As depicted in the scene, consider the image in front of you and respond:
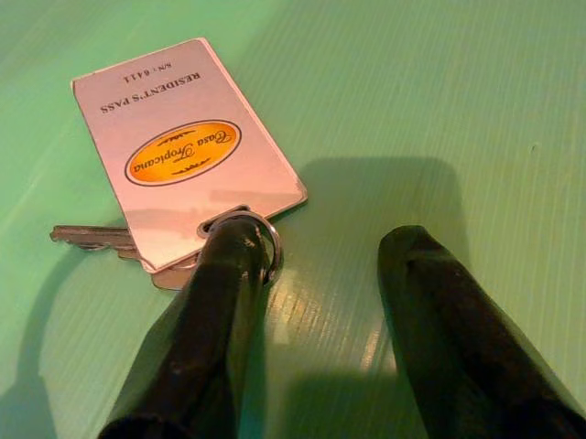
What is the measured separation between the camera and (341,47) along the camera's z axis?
141mm

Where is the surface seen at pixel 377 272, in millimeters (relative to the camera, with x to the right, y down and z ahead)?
(23, 16, 100)

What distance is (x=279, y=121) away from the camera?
0.126m

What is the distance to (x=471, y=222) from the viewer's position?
0.352 feet

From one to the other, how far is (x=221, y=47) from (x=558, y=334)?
142 mm

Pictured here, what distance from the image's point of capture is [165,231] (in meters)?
0.105

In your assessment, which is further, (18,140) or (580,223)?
(18,140)

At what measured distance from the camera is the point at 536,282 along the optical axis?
9.8 centimetres

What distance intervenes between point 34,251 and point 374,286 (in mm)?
103

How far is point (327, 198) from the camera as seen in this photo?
11.3cm

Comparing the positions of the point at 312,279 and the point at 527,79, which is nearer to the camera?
the point at 312,279

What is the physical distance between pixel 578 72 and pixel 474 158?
0.173ft

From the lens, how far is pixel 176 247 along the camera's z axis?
0.103 meters

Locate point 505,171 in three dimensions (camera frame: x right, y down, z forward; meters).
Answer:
(0.066, -0.013, 0.114)

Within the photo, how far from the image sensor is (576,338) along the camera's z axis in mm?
90

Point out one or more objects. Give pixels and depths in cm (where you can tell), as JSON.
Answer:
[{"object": "metal ring", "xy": [265, 240]}, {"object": "key", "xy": [92, 239], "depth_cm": 10.8}]

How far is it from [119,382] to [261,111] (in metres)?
0.092
